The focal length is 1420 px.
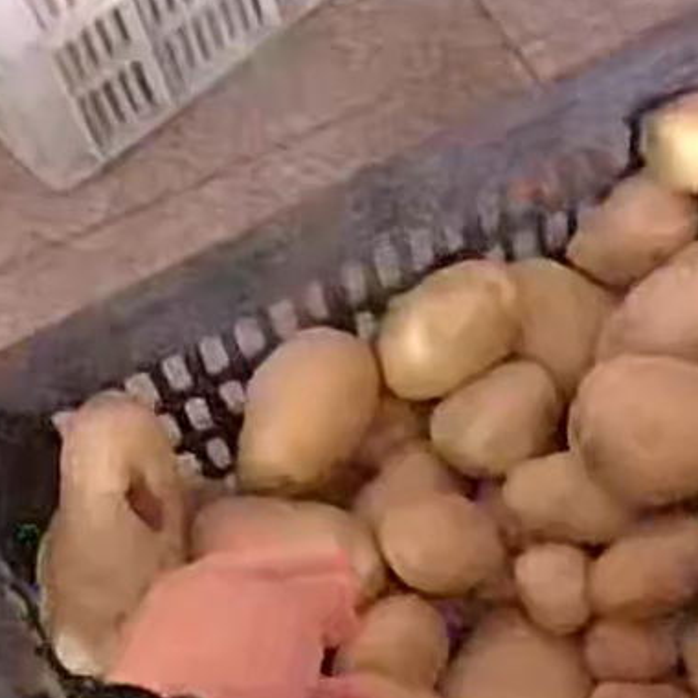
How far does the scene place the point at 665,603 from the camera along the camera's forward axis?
59.6 cm

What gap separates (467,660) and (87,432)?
19.7 cm

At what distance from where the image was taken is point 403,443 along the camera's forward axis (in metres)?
0.690

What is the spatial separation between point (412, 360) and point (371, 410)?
0.034 m

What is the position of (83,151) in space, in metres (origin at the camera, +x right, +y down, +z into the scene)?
(-0.184, -0.137, 1.021)

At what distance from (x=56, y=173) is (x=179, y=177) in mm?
98

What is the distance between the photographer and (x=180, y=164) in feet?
3.256

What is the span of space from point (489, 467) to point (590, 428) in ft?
0.309

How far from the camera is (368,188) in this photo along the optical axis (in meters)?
0.637

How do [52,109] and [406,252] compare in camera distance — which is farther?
[52,109]

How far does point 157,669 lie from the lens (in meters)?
0.395

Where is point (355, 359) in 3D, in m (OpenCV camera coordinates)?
(0.003, 0.005, 0.674)

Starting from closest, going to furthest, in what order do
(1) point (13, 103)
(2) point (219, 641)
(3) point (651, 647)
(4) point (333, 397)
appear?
(2) point (219, 641), (3) point (651, 647), (4) point (333, 397), (1) point (13, 103)

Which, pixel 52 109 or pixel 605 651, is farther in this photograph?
pixel 52 109

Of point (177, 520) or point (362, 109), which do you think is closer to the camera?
point (177, 520)

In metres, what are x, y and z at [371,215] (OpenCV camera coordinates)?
(0.011, -0.060, 0.644)

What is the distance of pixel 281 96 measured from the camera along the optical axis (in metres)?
0.993

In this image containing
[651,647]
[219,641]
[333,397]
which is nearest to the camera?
[219,641]

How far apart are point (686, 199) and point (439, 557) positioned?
0.209m

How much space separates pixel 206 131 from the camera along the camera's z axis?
99.4 centimetres

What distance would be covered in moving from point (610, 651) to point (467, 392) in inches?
5.54

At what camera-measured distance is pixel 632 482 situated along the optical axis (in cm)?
56.6

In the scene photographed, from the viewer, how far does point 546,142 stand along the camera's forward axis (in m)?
0.660
